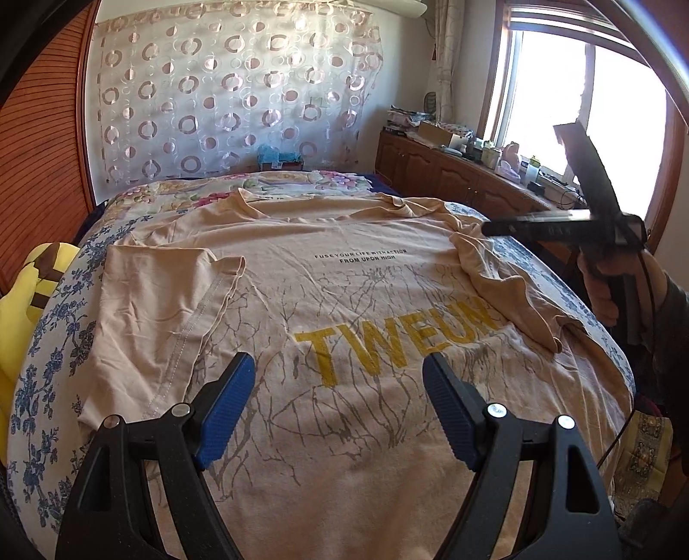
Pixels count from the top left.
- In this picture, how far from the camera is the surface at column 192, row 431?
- 64 mm.
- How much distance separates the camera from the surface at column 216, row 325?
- 177 mm.
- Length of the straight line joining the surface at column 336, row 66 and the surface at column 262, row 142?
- 834 mm.
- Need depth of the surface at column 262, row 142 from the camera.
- 1711 mm.
